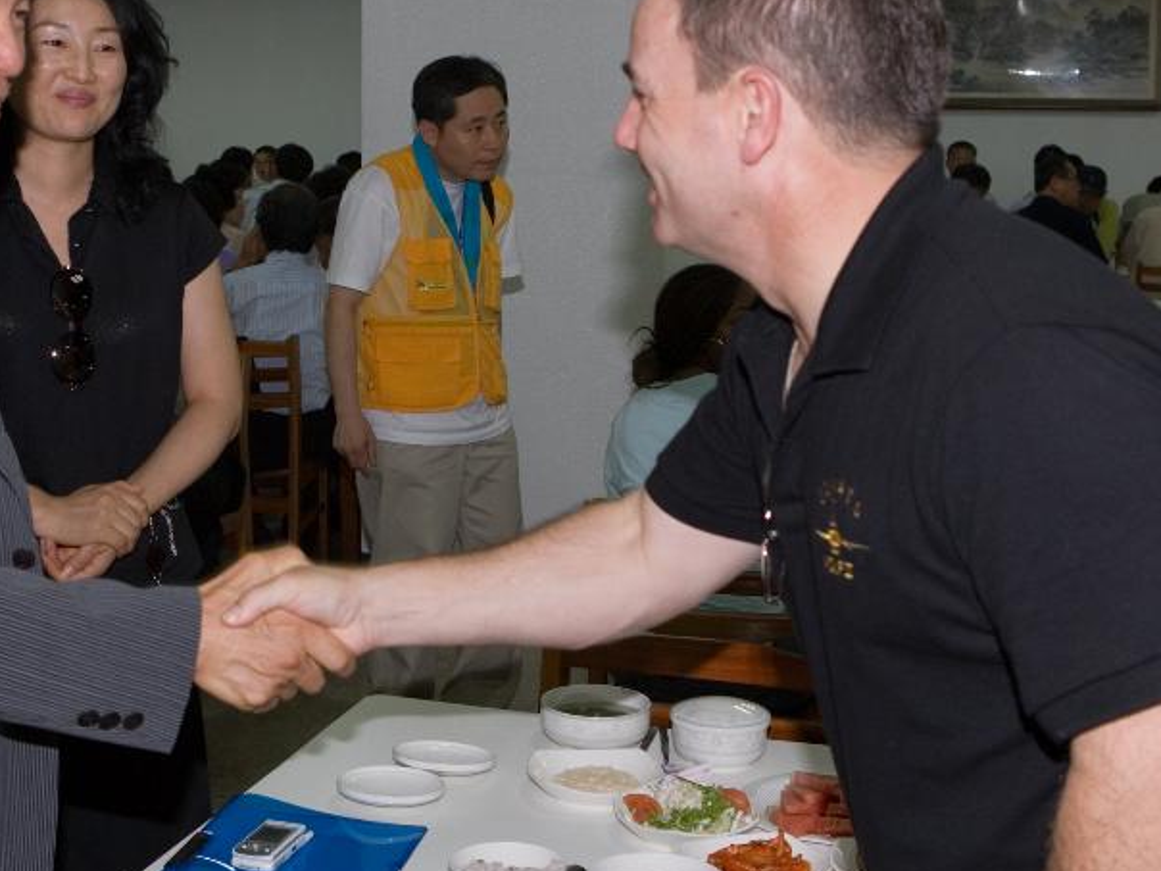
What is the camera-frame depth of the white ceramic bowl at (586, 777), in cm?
236.7
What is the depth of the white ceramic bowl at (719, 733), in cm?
241.2
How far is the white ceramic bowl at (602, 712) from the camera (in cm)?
249.4
